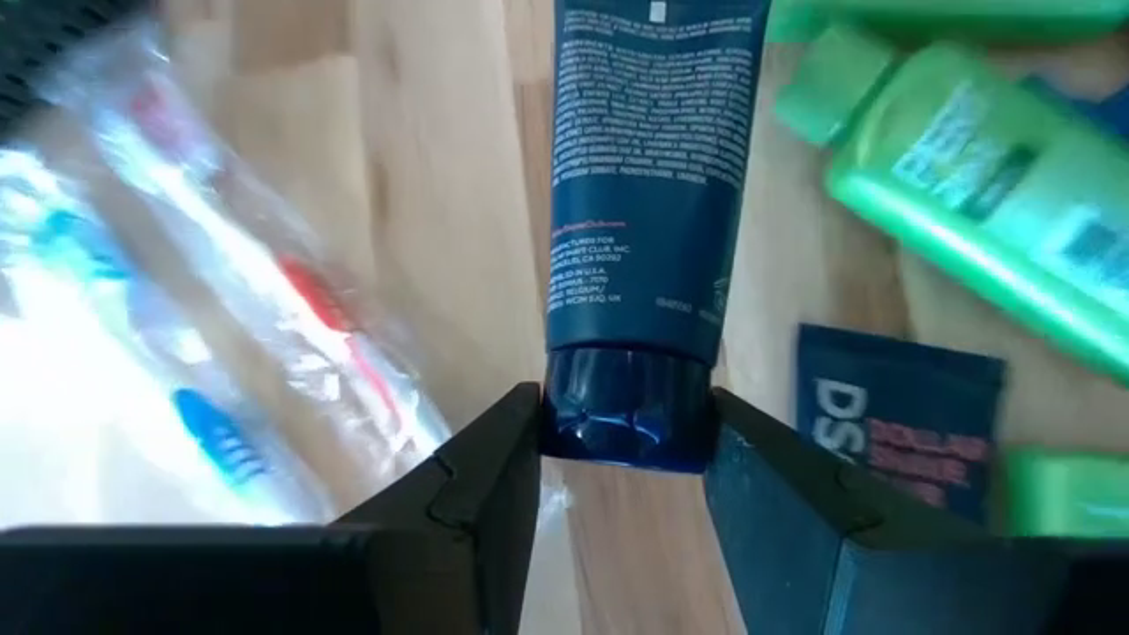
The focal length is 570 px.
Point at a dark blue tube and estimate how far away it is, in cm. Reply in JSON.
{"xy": [657, 59], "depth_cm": 9.7}
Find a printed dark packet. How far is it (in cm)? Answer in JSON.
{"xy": [895, 397], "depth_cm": 12.4}
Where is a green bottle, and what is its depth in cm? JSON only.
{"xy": [985, 175], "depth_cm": 10.8}
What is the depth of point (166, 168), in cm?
15.2
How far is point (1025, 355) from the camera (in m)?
0.127
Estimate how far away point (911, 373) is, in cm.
12.6
